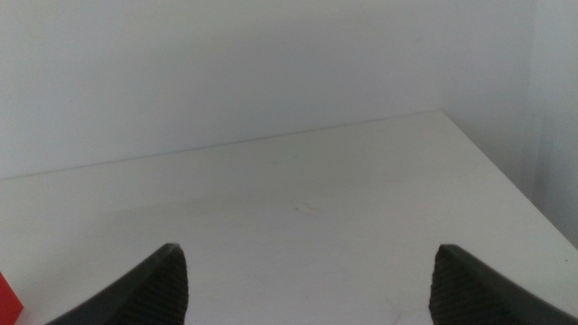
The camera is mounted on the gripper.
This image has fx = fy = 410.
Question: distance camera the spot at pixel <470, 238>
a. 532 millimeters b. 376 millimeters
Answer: b

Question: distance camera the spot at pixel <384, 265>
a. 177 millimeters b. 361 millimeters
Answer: b

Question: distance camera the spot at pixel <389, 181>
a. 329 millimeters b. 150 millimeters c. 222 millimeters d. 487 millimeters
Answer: d

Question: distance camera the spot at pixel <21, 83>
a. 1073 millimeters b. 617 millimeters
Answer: b

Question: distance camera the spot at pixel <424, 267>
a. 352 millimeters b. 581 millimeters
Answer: a

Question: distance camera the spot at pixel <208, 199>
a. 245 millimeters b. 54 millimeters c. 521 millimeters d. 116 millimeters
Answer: c

